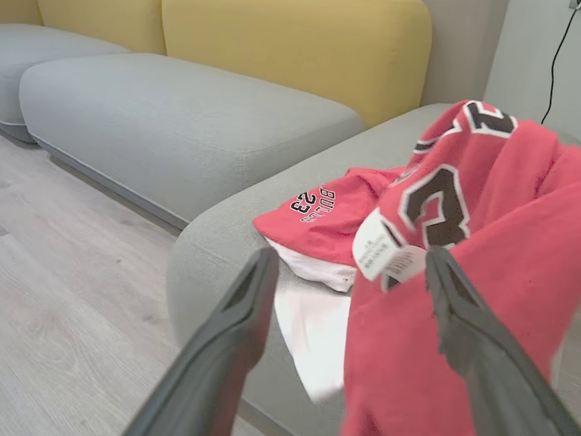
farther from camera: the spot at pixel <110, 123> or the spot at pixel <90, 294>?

The spot at pixel <110, 123>

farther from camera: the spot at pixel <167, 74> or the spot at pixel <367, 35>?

The spot at pixel <167, 74>

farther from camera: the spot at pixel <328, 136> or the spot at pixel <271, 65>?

The spot at pixel <271, 65>

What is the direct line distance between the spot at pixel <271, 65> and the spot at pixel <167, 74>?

362 mm

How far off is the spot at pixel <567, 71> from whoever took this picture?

1128 mm

